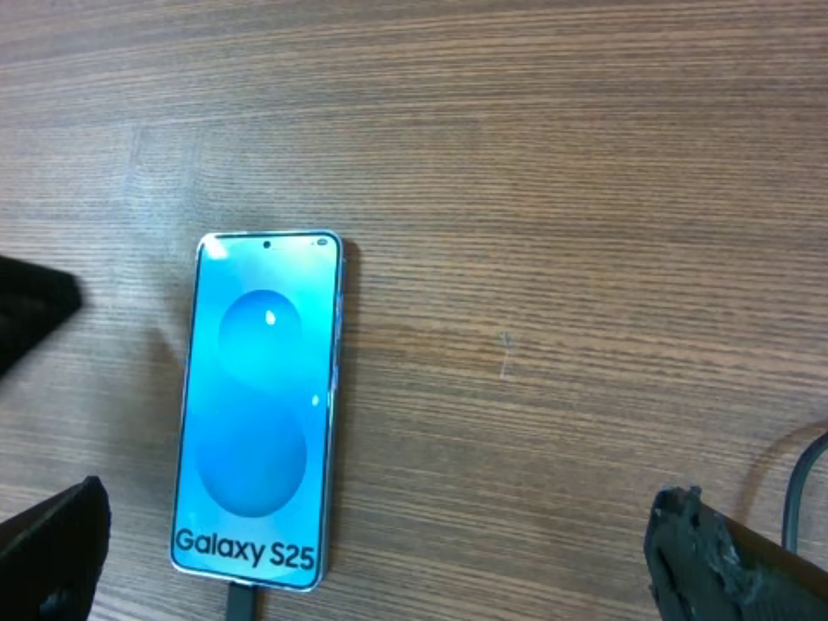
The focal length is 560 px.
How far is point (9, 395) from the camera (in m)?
0.276
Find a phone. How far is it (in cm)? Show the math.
Position in the image: (252, 497)
Edges: (245, 582), (272, 233)
Apparent span = √((272 - 245)² + (582 - 233)²) = 350 px
Real span ≈ 14.5 cm
Distance from the camera = focal length × real span / apparent span = 560 × 14.5 / 350 = 23.2 cm
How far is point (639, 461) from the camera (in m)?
0.204
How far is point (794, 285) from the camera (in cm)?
20.1
